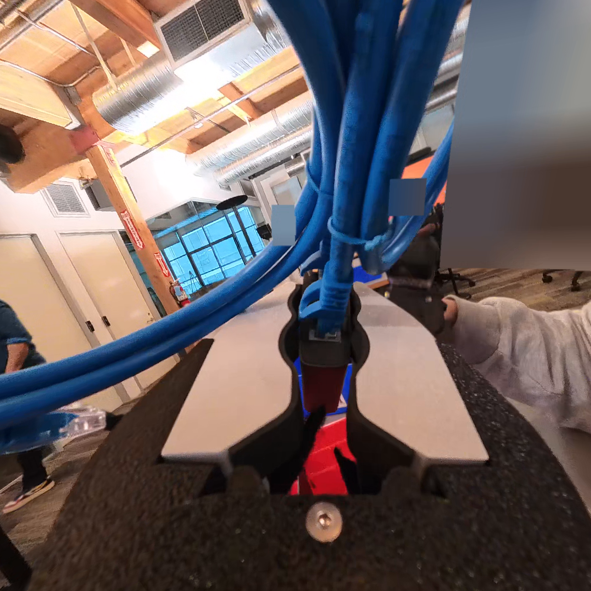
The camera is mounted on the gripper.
For the small dark grey block at pixel [323, 350] versus the grey sleeve at pixel [568, 358], the deeper object is the grey sleeve.
Between the wooden post at pixel [129, 228] and the spot at pixel [301, 285], the one closer to the camera is the spot at pixel [301, 285].
The estimated depth of the spot at pixel [427, 63] from the camera is 0.056 m.
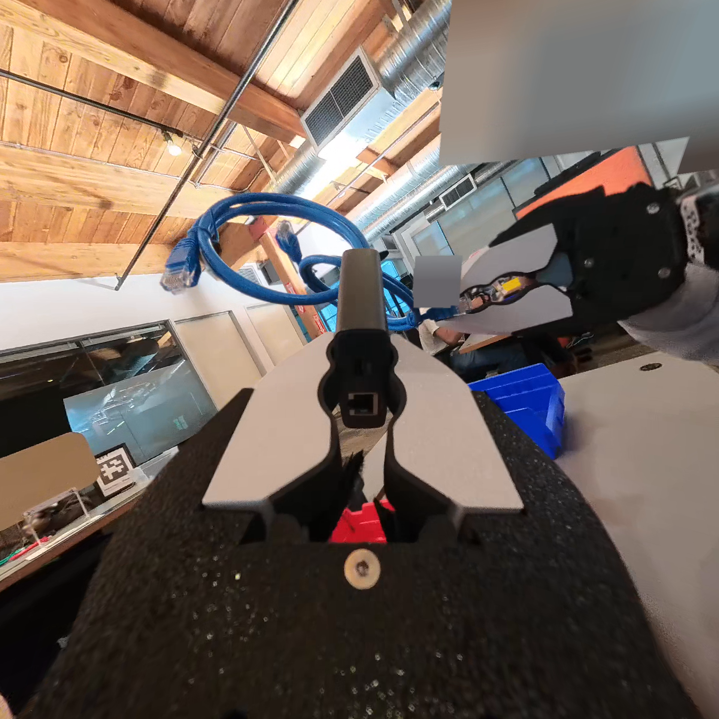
For the spot at pixel [288, 92] versus the slim black adapter block at pixel [360, 296], the deeper object is the spot at pixel [288, 92].
Between the spot at pixel [3, 298] and the spot at pixel [352, 340], the one closer to the camera is the spot at pixel [352, 340].
The estimated depth of the spot at pixel [49, 35] from the camera is 1.497 m.
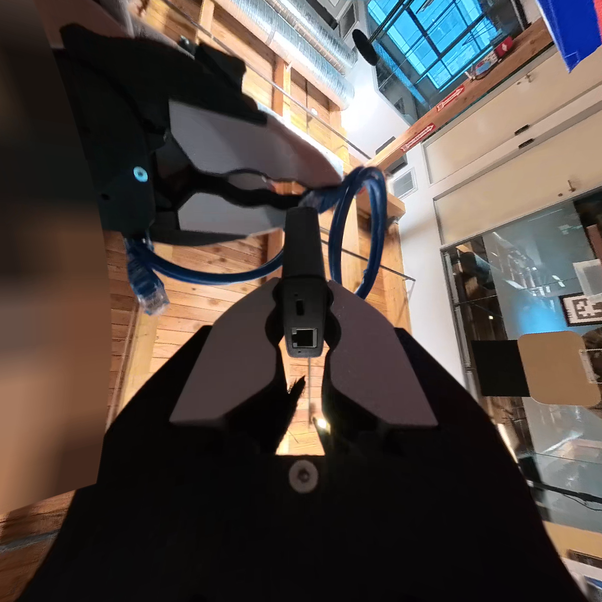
For the spot at pixel [516, 197] versus the slim black adapter at pixel [303, 293], the deeper object is the spot at pixel [516, 197].
Between the spot at pixel [367, 321] and the spot at pixel [455, 149], the one closer to the camera is the spot at pixel [367, 321].
The estimated depth of the spot at pixel [406, 187] from the camera is 4.818 m.
